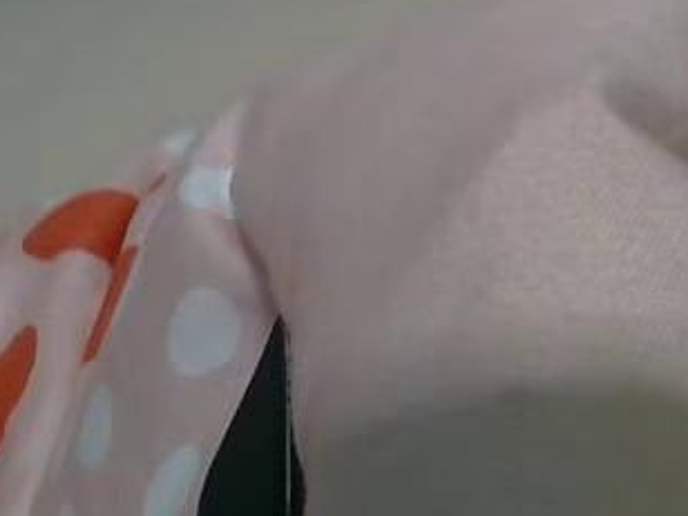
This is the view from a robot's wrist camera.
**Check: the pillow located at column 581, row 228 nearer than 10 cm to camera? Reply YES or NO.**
YES

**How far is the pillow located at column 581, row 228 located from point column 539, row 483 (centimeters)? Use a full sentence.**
A straight line from the pillow located at column 581, row 228 to point column 539, row 483 would be 1.9 cm long.

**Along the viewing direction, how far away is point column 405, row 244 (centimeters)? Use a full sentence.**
The camera is separated from point column 405, row 244 by 7.1 cm.

